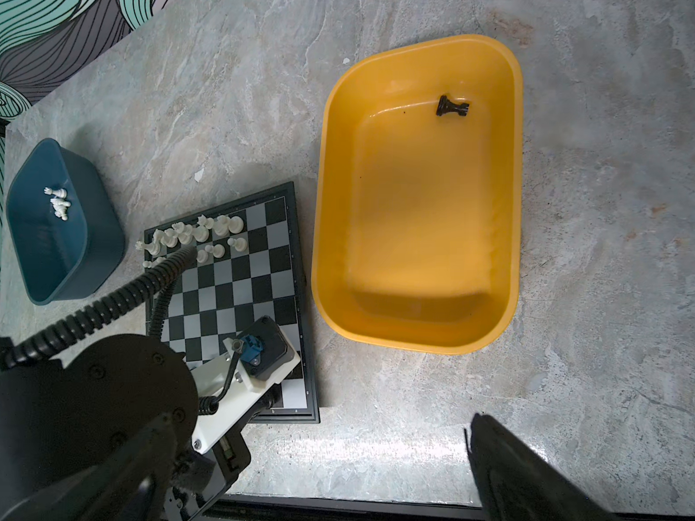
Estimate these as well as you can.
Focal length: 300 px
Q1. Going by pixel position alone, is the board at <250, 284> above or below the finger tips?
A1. Above

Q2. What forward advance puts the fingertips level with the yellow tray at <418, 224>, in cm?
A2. 22.8 cm

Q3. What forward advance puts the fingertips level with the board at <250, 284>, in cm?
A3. 24.5 cm

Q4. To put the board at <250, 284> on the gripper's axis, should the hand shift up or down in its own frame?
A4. Down

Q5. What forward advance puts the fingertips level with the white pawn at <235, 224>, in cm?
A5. 28.8 cm

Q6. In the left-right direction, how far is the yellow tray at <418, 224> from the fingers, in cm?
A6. 10.4 cm to the right

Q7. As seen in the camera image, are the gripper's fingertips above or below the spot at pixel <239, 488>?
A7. Above

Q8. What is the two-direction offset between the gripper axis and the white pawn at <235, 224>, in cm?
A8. 10.1 cm to the left; 4.0 cm down

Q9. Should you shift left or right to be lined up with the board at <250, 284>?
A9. Left

